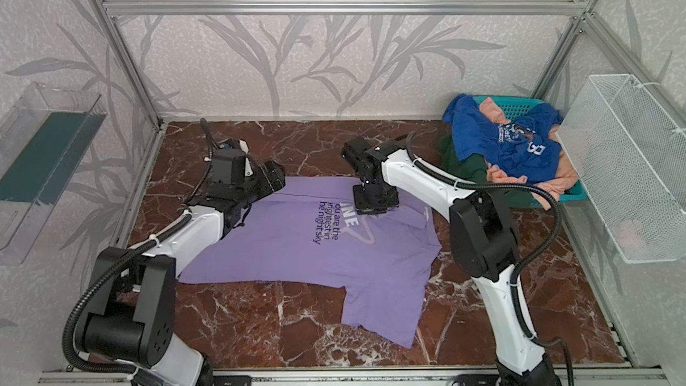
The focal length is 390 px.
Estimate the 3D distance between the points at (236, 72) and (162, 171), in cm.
35.9
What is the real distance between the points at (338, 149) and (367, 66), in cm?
26.0
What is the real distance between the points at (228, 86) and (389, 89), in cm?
49.9
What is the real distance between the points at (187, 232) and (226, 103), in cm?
73.7
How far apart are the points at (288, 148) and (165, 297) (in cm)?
73.8
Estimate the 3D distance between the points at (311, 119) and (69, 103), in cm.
65.7
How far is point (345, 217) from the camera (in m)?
1.015
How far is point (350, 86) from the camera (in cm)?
119.9
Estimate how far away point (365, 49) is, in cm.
109.7
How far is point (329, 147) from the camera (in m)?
1.176
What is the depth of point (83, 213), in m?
0.926
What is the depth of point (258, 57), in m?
1.112
